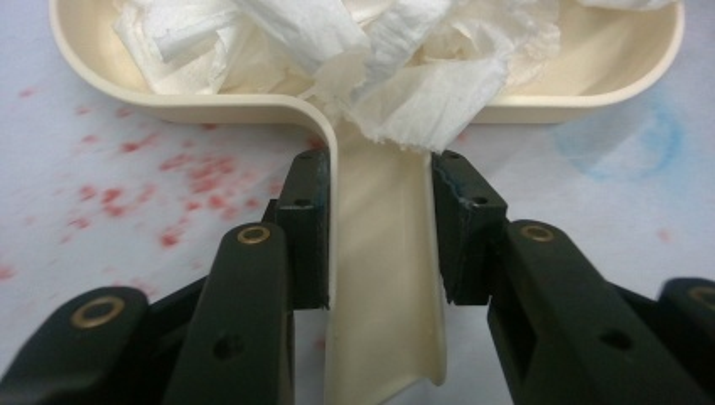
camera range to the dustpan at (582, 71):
0.110 meters.
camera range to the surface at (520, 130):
0.117 meters.
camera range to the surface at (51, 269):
0.103 meters.
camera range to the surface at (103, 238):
0.105 meters.
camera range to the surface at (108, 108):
0.112 meters.
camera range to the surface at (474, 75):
0.081 meters.
